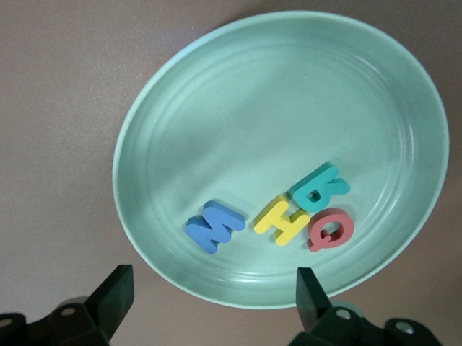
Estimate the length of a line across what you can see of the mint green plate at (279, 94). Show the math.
Physical span: about 19.0 cm
Edge pixels: (116, 203), (444, 115)
Apparent span = sqrt((444 - 116)^2 + (203 - 115)^2) = 340 px
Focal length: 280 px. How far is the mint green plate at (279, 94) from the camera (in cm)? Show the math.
Distance = focal length * physical span / apparent span = 280 * 19.0 / 340 = 15.6 cm
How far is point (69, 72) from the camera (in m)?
0.16
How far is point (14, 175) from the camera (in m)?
0.19
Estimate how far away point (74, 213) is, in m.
0.20
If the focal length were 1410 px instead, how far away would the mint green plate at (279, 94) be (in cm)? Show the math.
Distance = focal length * physical span / apparent span = 1410 * 19.0 / 340 = 78.8 cm
